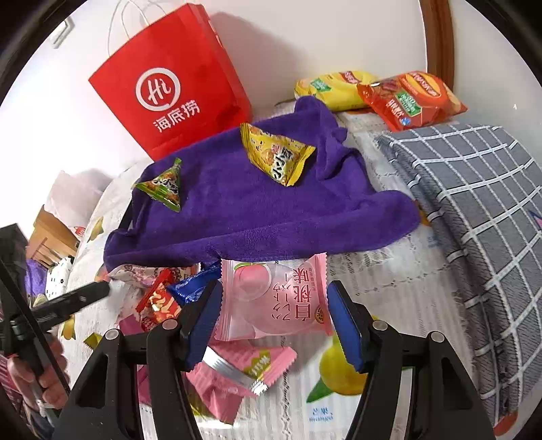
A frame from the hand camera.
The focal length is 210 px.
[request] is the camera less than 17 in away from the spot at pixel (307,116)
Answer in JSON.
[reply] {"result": true}
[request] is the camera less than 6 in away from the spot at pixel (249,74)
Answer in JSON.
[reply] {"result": false}
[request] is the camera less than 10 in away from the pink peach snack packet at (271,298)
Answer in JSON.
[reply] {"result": true}
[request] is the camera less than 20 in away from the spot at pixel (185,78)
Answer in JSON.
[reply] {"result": true}
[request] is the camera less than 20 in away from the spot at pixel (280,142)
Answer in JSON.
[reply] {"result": true}
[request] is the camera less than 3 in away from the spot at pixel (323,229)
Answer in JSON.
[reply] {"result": false}
